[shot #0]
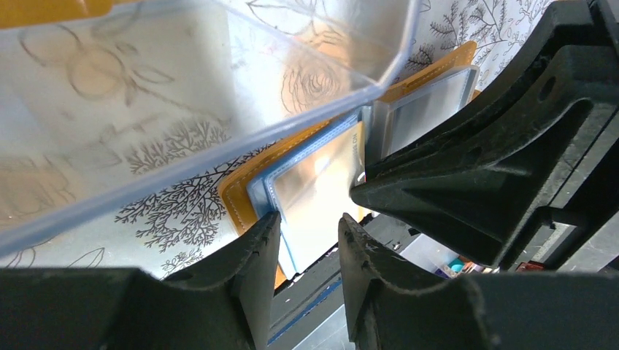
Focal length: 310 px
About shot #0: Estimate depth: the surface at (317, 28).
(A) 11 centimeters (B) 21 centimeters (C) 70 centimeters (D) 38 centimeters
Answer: (A) 11 centimeters
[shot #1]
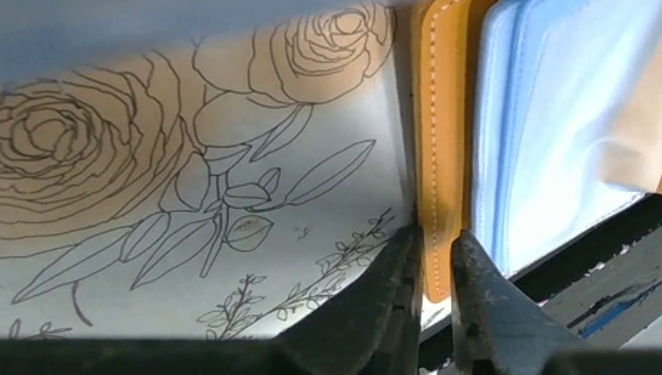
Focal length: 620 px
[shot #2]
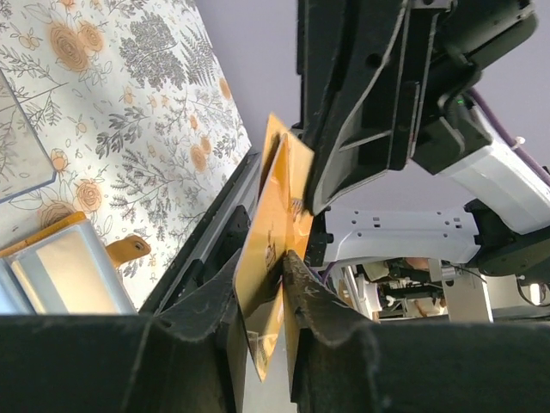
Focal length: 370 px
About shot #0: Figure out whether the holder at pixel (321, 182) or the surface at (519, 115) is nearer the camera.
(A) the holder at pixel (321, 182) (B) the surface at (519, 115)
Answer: (B) the surface at (519, 115)
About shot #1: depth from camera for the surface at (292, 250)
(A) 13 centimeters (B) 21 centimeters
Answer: (A) 13 centimeters
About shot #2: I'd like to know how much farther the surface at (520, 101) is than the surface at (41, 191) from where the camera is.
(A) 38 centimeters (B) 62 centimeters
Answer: (A) 38 centimeters
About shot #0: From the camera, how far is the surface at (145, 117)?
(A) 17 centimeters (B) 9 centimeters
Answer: (B) 9 centimeters
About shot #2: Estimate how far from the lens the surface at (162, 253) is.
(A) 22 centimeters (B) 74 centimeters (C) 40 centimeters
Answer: (C) 40 centimeters
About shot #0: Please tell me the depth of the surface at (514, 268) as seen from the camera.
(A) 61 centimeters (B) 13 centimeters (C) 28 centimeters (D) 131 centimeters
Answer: (B) 13 centimeters
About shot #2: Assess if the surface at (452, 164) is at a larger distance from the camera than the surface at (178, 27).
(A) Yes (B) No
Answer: (B) No
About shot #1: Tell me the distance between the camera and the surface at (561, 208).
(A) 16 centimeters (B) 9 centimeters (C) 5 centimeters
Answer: (A) 16 centimeters
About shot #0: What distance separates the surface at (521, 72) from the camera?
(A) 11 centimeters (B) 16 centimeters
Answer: (A) 11 centimeters
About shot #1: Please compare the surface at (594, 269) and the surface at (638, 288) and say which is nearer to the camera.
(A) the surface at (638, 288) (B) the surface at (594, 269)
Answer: (B) the surface at (594, 269)
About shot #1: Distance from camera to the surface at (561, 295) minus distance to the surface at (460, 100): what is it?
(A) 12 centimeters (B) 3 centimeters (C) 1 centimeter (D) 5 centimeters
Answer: (A) 12 centimeters
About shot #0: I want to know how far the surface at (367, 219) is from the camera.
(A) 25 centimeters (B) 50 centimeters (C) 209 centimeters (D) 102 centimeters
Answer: (A) 25 centimeters
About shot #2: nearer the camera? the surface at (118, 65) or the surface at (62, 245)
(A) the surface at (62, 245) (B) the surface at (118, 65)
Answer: (A) the surface at (62, 245)
